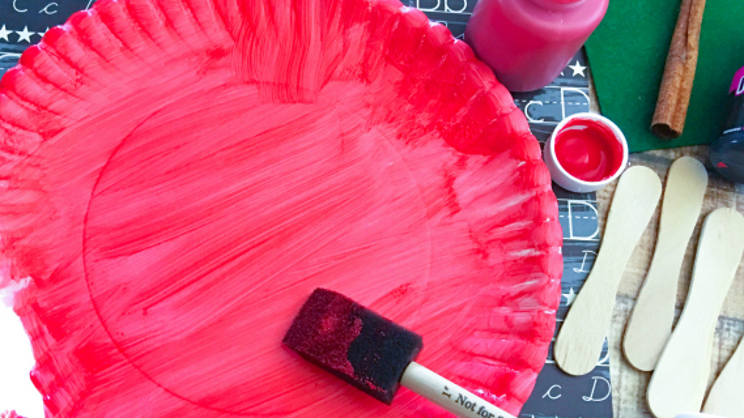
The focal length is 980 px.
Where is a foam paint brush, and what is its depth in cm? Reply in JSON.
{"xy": [394, 366], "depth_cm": 33.1}
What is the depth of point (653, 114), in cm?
40.0
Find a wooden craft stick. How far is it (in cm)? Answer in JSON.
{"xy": [666, 264], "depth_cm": 38.5}
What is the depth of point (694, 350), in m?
0.375
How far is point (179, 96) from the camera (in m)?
0.371
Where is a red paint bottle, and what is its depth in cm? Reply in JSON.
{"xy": [539, 9], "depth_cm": 35.5}
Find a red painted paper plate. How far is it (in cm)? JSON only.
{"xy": [225, 248], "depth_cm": 36.0}
